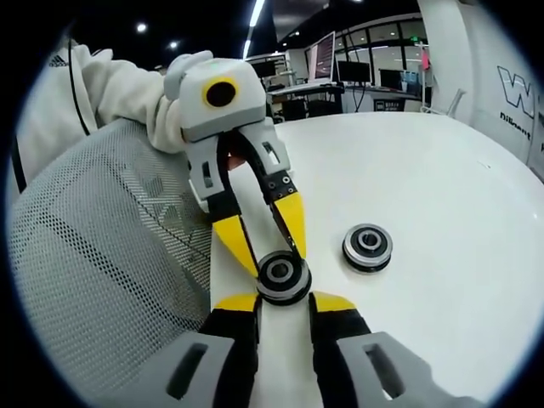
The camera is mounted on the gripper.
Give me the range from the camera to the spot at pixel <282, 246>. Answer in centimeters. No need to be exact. It's 16 centimeters away.
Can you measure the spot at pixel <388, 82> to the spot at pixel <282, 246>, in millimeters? approx 3509 millimeters
